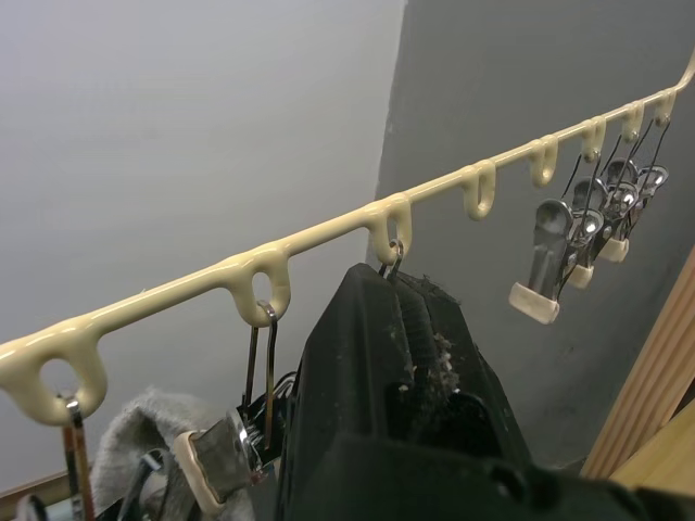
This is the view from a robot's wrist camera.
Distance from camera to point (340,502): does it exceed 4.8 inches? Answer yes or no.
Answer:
no
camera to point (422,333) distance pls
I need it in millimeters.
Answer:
73
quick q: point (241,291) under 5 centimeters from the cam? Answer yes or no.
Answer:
no
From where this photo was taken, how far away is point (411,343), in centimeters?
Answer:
7.1
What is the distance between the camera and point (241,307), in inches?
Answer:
4.1
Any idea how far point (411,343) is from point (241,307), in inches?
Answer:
2.0
